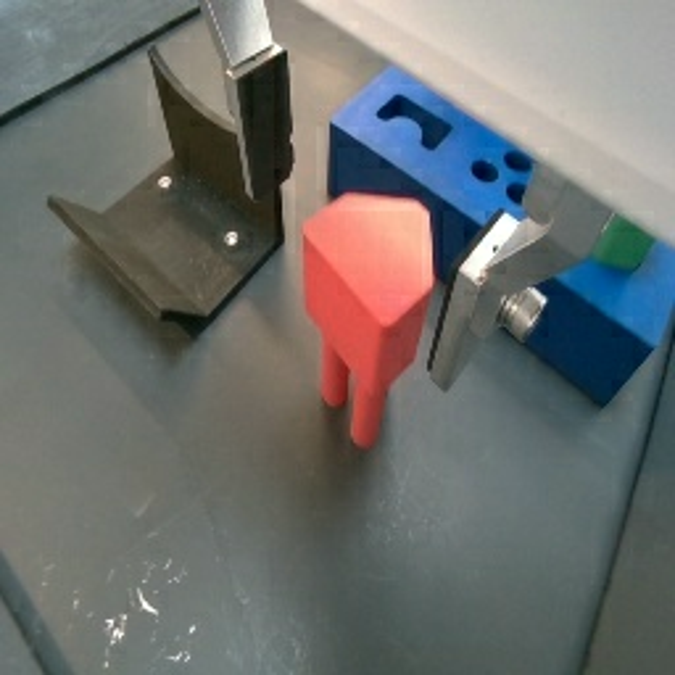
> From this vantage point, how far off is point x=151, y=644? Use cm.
19.3cm.
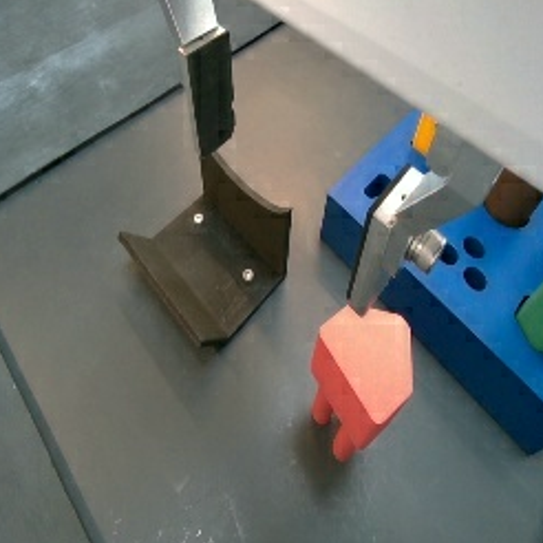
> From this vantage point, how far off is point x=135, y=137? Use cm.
43.0cm.
